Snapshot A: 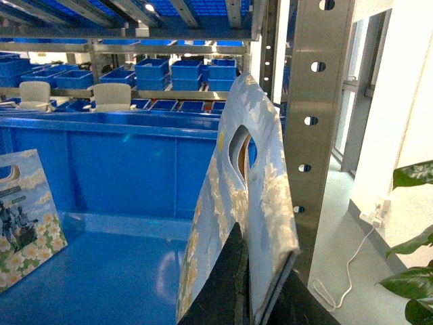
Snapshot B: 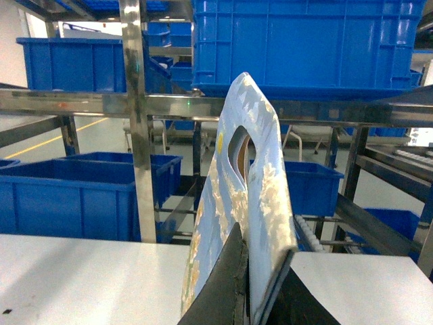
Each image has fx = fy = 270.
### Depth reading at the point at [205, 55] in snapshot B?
~50.4 centimetres

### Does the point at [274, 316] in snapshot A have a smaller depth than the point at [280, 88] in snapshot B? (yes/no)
Yes

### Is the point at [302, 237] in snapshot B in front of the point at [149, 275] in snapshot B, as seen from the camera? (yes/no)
No

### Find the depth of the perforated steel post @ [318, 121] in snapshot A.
~26.1 centimetres

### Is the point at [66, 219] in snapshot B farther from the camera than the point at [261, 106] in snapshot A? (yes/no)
Yes

